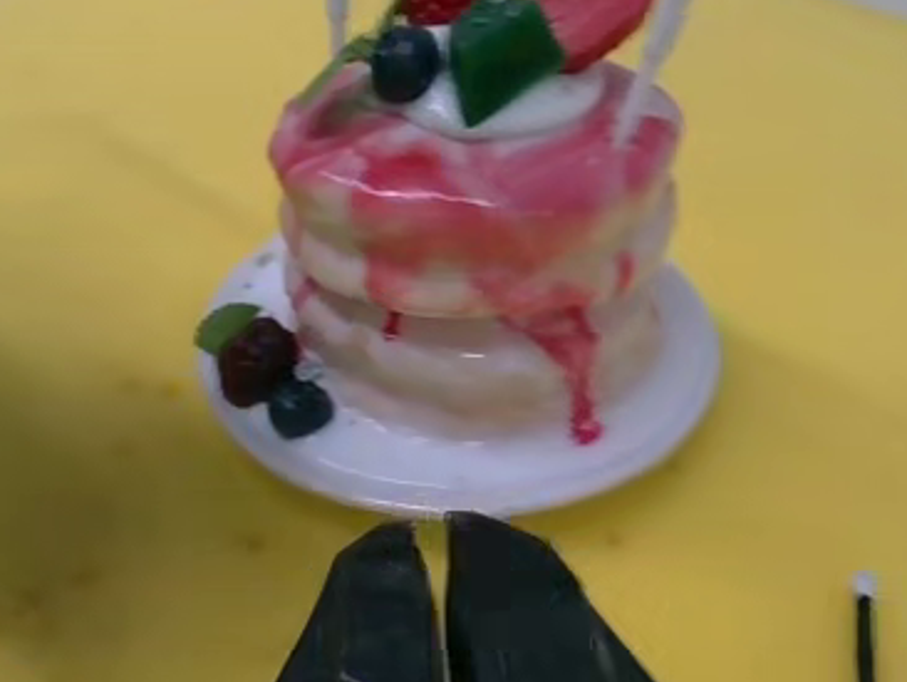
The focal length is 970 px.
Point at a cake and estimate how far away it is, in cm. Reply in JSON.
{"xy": [477, 234], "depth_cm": 17.7}
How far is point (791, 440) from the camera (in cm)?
22.1
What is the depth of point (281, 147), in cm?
19.7
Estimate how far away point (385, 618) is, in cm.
7.8
